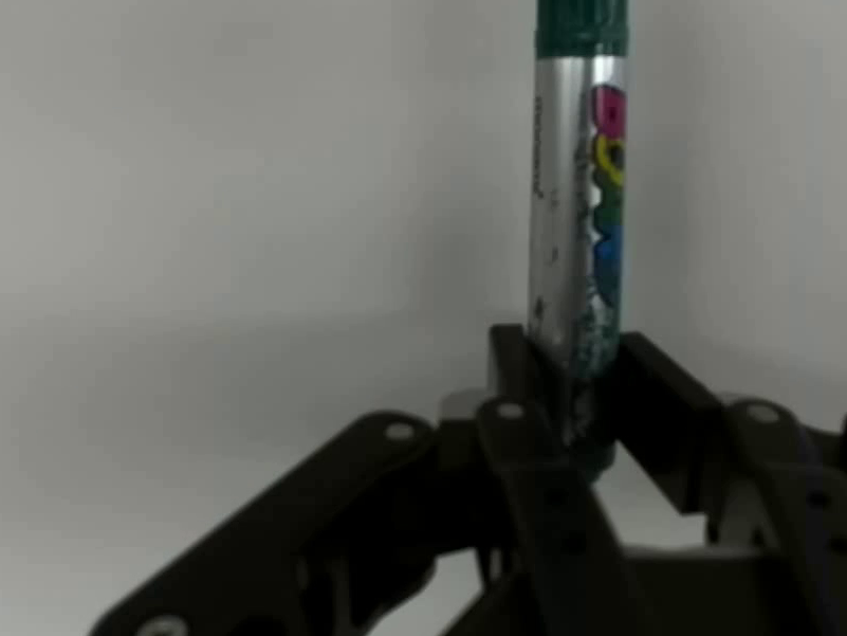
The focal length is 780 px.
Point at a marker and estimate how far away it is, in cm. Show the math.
Pixel: (576, 233)
Endpoints: (532, 173), (623, 175)
Span in the image = √((623 − 532)² + (175 − 173)²) = 91 px
True span ≈ 1.7 cm
Distance from the camera = focal length × true span / span in the image = 780 × 1.7 / 91 = 14.6 cm
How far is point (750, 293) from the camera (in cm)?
18.7
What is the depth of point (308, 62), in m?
0.18
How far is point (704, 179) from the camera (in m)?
0.18
